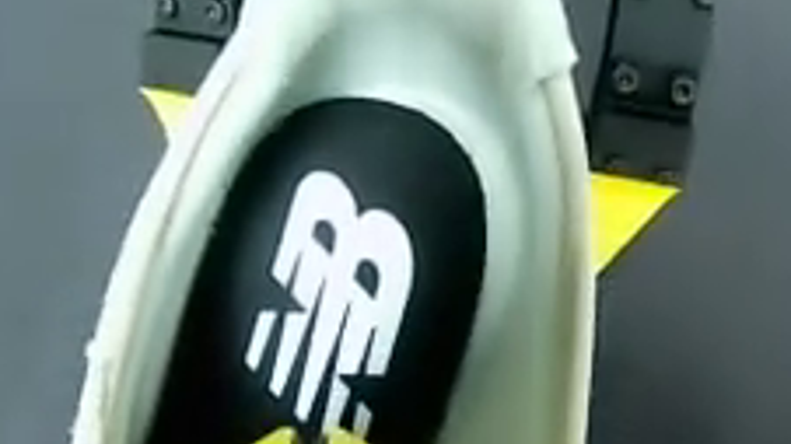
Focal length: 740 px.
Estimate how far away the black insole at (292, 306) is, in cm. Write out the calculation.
Actual size: about 5.1 cm
Edges: (195, 280), (462, 353)
Size in the image = sqrt((462 - 195)^2 + (353 - 280)^2) = 277 px
Depth = focal length * actual size / size in the image = 740 * 5.1 / 277 = 13.6 cm
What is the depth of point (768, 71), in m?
0.202
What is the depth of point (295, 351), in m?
0.131
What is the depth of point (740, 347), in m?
0.175
